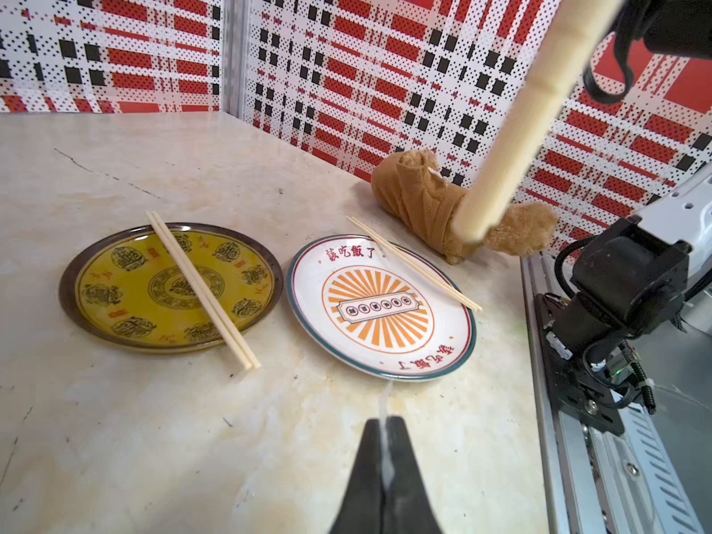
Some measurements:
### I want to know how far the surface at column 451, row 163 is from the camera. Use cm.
61.2

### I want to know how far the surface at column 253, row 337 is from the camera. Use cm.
25.4

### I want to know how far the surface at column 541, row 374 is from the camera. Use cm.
30.9

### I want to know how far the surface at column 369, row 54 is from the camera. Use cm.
59.4

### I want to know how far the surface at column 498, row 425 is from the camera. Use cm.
24.7

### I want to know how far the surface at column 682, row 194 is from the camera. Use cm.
26.8

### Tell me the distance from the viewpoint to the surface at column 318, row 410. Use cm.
21.9

